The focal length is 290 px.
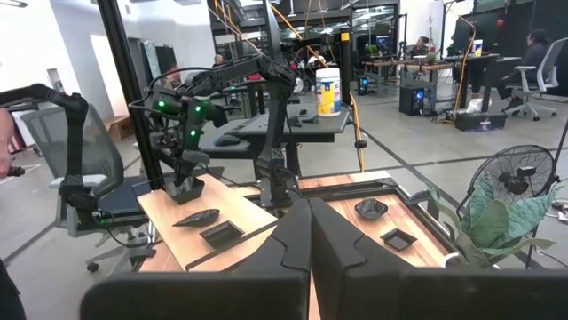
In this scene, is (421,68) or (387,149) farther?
(421,68)

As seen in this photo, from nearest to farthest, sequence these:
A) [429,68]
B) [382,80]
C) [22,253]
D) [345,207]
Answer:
[345,207] → [22,253] → [429,68] → [382,80]

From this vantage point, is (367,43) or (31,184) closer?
(31,184)

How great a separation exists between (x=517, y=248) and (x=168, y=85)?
70.4cm

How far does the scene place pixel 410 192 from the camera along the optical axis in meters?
2.63

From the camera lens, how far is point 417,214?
774mm

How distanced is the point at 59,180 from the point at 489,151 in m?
3.99

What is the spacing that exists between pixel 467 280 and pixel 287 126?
1.24 m

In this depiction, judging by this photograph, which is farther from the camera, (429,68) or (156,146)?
(429,68)

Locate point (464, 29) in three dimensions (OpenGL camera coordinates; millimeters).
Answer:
(2719, 1964, -4233)

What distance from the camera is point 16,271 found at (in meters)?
2.04

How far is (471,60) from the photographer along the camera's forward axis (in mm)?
4127

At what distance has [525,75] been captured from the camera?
3940 mm

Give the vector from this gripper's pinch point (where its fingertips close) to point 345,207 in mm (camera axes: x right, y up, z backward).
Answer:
(180, -117, -749)

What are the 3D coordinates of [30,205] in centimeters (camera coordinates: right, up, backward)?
(-270.5, -46.9, -306.9)

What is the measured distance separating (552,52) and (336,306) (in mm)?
5234

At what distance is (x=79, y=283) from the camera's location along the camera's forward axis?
6.082 feet

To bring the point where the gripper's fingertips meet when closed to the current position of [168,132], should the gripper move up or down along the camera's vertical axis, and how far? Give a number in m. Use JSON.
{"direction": "up", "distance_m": 0.087}

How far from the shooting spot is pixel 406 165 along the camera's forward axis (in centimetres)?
318.1

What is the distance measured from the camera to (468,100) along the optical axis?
14.340ft

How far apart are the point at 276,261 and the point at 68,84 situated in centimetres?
580.5

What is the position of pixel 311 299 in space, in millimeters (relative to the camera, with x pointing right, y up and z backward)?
(59, -265, -556)

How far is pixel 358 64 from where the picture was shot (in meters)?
6.34

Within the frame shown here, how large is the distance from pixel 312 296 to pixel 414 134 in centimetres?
405.1

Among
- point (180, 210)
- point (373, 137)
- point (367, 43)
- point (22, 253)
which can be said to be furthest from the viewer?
point (367, 43)

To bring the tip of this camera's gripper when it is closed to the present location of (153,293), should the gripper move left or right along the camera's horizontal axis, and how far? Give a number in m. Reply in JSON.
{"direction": "left", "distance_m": 0.026}

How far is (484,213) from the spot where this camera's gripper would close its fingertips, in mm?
405
